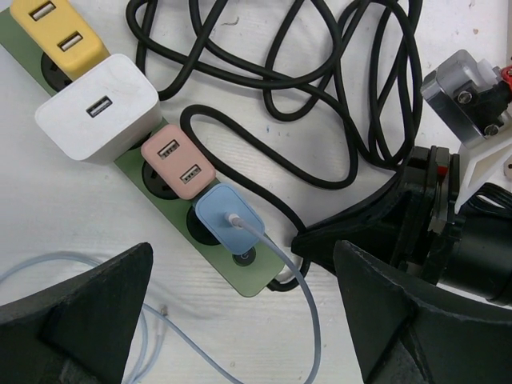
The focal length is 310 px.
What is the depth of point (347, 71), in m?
0.282
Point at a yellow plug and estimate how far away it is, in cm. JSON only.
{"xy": [52, 23], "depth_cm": 15.6}
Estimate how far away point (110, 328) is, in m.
0.104
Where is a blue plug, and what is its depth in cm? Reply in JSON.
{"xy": [222, 200], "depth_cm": 18.4}
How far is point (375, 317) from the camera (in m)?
0.100
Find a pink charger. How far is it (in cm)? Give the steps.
Position in the image: (170, 151)
Opposite edges: (154, 135), (203, 189)
Apparent span = √((203 − 154)² + (189 − 135)²) = 73 px
Real span ≈ 4.0 cm
Distance = focal length × real span ÷ apparent span = 310 × 4.0 ÷ 73 = 17.0 cm
